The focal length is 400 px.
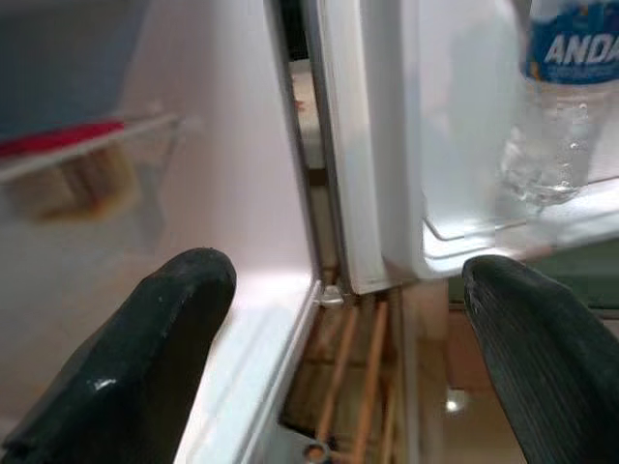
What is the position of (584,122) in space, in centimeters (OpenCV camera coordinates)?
(17.8, -7.2, 25.5)

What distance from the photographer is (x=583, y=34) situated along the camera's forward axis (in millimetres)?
221

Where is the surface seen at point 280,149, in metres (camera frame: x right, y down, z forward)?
(-0.029, -0.078, 0.371)

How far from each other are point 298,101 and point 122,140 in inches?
6.00

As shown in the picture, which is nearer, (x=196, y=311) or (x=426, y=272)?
(x=196, y=311)

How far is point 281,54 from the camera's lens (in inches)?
13.33

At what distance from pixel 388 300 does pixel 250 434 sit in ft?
0.723

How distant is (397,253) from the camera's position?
0.387 m

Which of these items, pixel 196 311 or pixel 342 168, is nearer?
pixel 196 311

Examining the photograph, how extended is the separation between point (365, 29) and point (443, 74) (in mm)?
80

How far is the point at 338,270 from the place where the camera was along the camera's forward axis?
431 mm

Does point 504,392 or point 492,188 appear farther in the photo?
point 492,188

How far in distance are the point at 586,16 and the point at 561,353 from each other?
9.24 inches

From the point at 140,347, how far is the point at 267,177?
0.333 m

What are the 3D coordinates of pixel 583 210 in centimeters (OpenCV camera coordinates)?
(25.8, -2.0, 37.0)

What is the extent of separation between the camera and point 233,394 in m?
0.298

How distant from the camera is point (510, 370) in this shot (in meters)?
0.079

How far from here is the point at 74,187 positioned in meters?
0.303

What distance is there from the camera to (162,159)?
0.396m

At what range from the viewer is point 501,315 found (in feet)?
0.271

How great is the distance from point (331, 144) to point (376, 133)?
43mm
